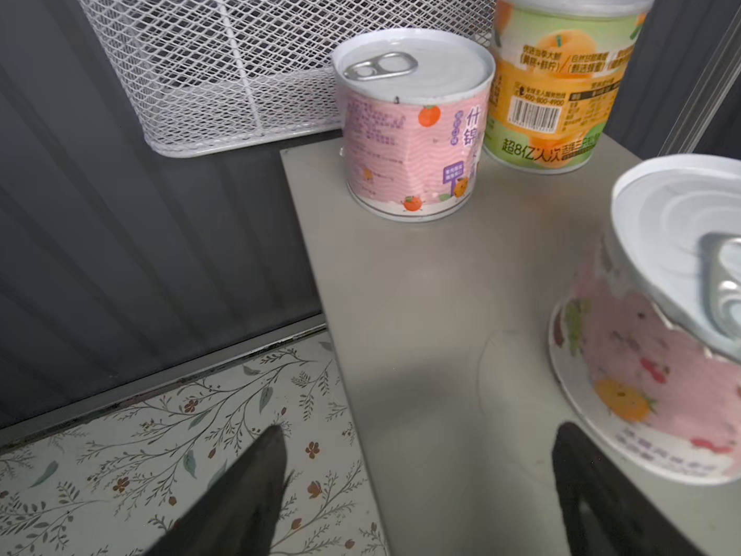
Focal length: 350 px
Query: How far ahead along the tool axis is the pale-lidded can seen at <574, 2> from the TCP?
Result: 4.7 in.
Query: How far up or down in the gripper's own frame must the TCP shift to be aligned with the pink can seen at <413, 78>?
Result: Up 3.1 in.
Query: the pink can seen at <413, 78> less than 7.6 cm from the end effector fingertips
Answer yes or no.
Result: No.
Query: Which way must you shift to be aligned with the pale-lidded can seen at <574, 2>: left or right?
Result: Right.
